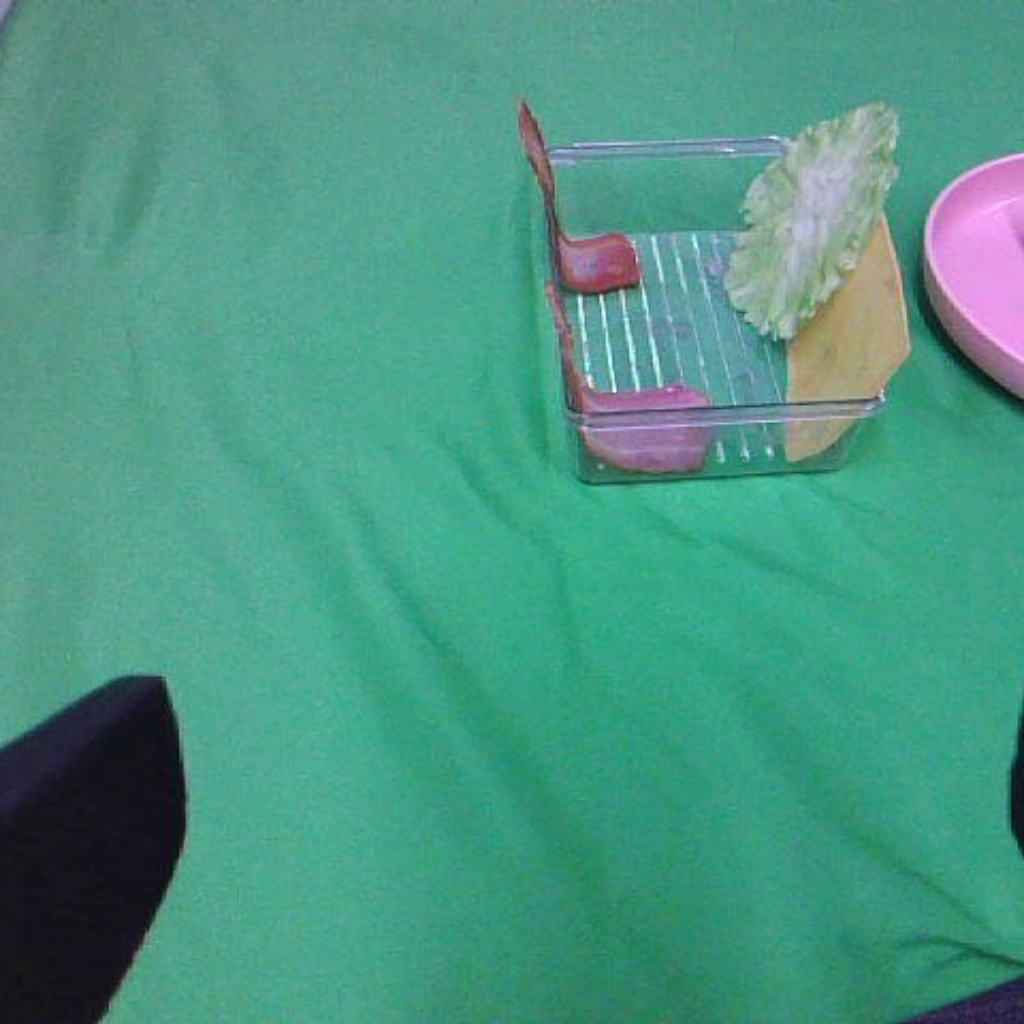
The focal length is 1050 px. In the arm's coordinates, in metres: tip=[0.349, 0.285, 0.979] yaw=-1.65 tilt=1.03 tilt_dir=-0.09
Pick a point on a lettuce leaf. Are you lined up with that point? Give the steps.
Lettuce leaf: at (828, 216)
Where the gripper would land if it went straight down: below the picture
Error right in the picture ≈ 0.115 m
Error up in the picture ≈ 0.345 m
Picture right, in the arm's axes = (cos(yaw), sin(yaw)) = (cos(-1.65), sin(-1.65)) = (-0.079, -0.997)
Picture up, in the arm's axes = (-sin(yaw), cos(yaw)) = (0.997, -0.079)
Move = error right × picture right + error up × picture up = 0.115 × (-0.079, -0.997) + 0.345 × (0.997, -0.079) = (0.335, -0.142) m
Target = tip + move = (0.349, 0.285) + (0.335, -0.142) = (0.684, 0.143) m
Length of the move = √(0.335² + (-0.142)²) = 0.364 m
Lined up (within 0.02 m)? 0.364 ≥ 0.02, so no
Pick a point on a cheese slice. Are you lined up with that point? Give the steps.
Cheese slice: at (854, 363)
Where the gripper would land if it went straight down: below the picture
Error right in the picture ≈ 0.118 m
Error up in the picture ≈ 0.263 m
Picture right, in the arm's axes = (cos(yaw), sin(yaw)) = (cos(-1.65), sin(-1.65)) = (-0.079, -0.997)
Picture up, in the arm's axes = (-sin(yaw), cos(yaw)) = (0.997, -0.079)
Move = error right × picture right + error up × picture up = 0.118 × (-0.079, -0.997) + 0.263 × (0.997, -0.079) = (0.253, -0.138) m
Target = tip + move = (0.349, 0.285) + (0.253, -0.138) = (0.602, 0.147) m
Length of the move = √(0.253² + (-0.138)²) = 0.288 m
Lined up (within 0.02 m)? 0.288 ≥ 0.02, so no
